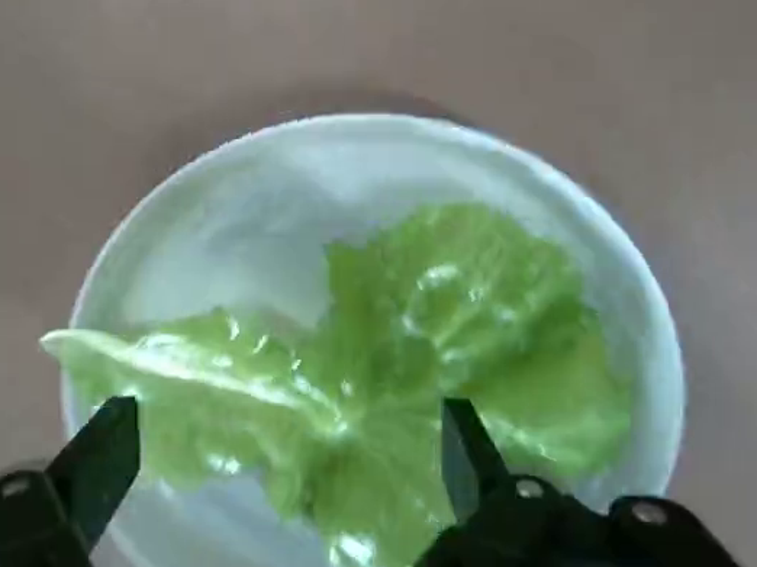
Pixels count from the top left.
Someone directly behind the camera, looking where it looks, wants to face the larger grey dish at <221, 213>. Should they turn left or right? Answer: left
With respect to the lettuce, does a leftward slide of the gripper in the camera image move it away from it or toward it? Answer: away from it
